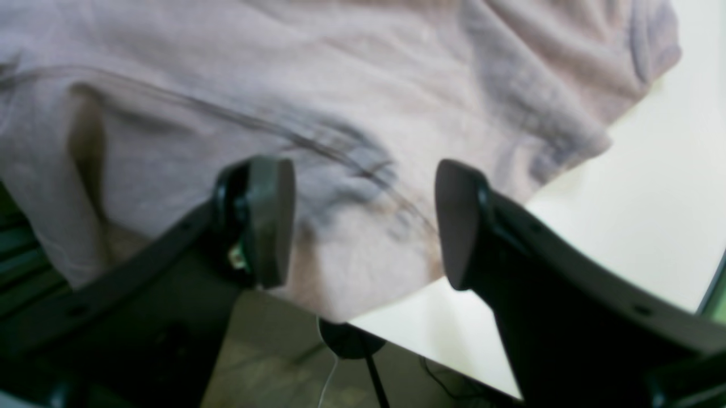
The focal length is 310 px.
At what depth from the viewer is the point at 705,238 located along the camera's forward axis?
19.5cm

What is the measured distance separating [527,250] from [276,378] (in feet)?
3.46

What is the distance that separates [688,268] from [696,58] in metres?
0.13

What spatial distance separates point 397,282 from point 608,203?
0.427 feet

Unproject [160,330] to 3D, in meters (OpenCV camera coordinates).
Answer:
(-0.042, 0.026, 0.063)

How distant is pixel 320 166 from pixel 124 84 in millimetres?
83

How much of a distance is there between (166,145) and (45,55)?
0.05 meters

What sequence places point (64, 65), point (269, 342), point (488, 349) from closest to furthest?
point (64, 65), point (488, 349), point (269, 342)

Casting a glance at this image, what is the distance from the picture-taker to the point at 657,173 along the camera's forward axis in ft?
0.59

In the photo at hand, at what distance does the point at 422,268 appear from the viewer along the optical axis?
6.25 inches

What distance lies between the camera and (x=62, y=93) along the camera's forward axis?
118 millimetres

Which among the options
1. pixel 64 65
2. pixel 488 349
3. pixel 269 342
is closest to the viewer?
pixel 64 65

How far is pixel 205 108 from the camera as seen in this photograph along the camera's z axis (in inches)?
5.08

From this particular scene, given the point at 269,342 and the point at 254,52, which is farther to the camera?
the point at 269,342

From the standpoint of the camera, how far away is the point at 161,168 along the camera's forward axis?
0.439 feet

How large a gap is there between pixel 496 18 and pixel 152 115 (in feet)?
0.52

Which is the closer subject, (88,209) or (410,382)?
(88,209)

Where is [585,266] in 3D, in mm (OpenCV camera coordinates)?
(45, 13, 63)

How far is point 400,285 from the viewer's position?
15.8cm

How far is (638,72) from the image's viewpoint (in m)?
0.17

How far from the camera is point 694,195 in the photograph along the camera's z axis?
0.19 metres

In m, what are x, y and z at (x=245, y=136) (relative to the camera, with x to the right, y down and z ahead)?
(-0.052, -0.030, 0.136)

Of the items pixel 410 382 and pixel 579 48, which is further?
pixel 410 382
